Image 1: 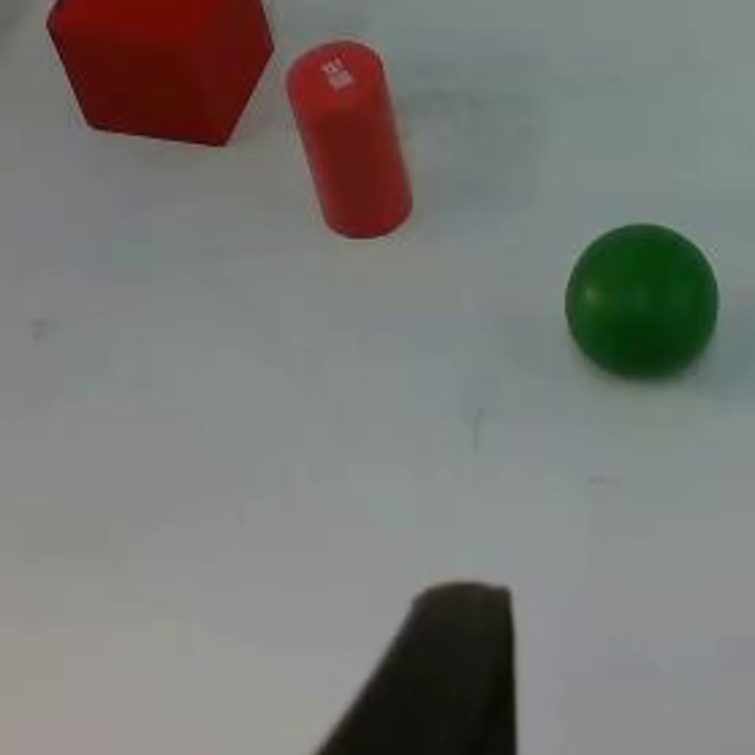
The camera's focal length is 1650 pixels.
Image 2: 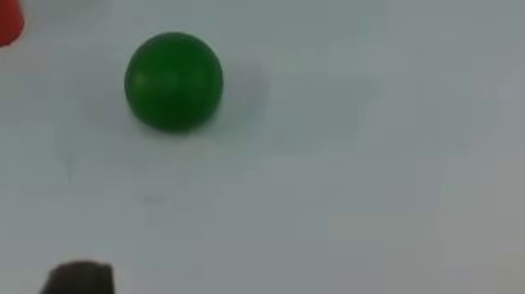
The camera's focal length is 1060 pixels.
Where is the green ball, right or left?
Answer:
left
